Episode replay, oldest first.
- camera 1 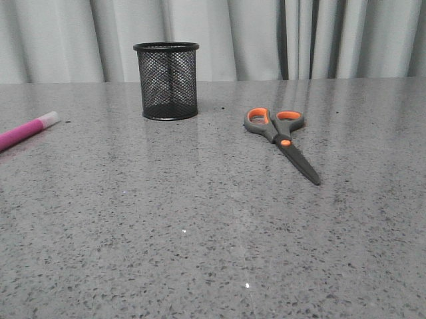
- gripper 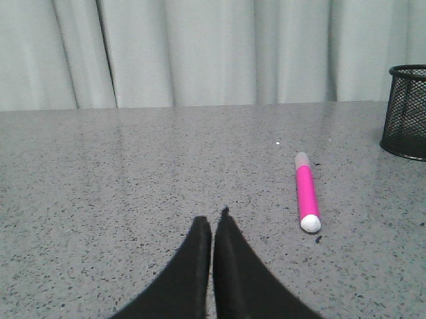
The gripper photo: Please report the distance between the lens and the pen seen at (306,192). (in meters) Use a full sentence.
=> From where the picture was taken, the pen seen at (306,192) is about 0.295m away.
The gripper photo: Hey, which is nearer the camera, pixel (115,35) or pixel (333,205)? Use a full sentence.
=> When pixel (115,35) and pixel (333,205) are compared by distance to the camera, the closer is pixel (333,205).
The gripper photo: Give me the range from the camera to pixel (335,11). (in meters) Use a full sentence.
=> Pixel (335,11) sits 0.598m from the camera.
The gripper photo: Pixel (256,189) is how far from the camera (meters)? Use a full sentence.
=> Pixel (256,189) is at a depth of 0.330m.
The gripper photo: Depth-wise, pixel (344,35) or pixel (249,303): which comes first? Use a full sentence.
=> In the depth comparison of pixel (344,35) and pixel (249,303), the closer one is pixel (249,303).
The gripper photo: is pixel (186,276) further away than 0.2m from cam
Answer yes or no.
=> No.
